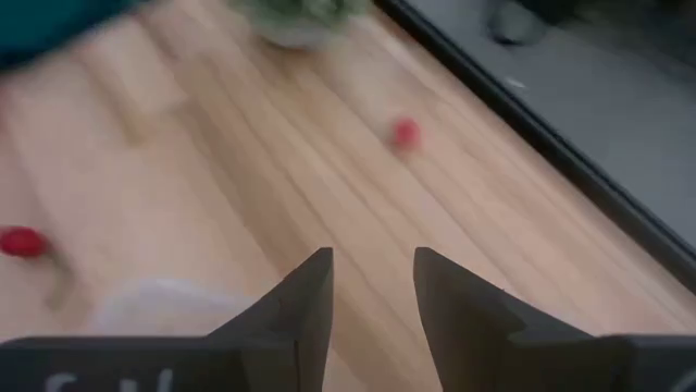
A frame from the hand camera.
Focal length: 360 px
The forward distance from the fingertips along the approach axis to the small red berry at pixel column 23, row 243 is 105 millimetres.
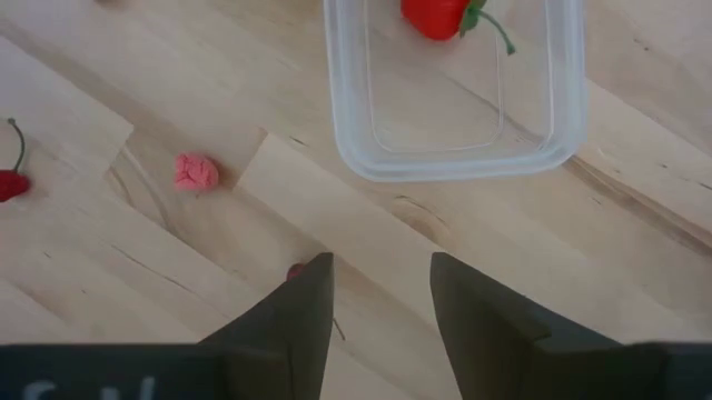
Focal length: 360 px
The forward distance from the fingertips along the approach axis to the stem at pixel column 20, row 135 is 149 millimetres.
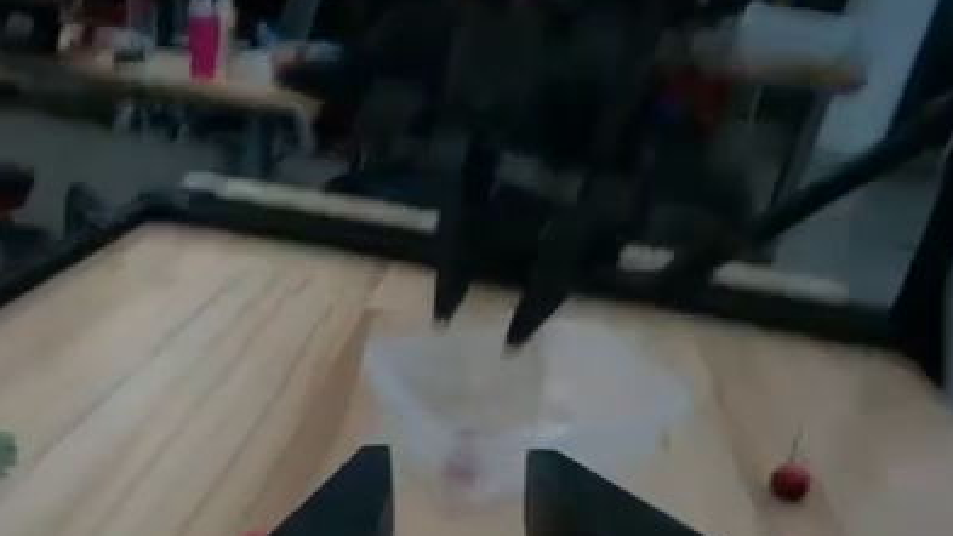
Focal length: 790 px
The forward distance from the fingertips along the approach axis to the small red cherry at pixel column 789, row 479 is 322 millimetres.
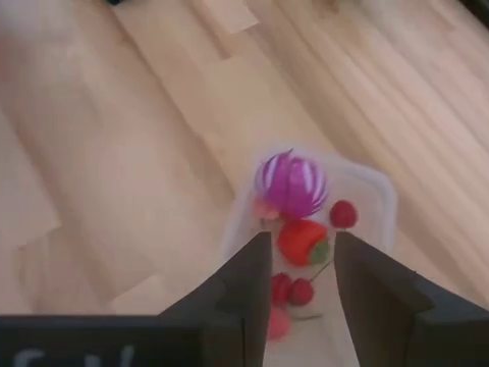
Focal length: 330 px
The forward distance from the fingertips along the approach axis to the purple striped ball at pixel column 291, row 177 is 126 millimetres.
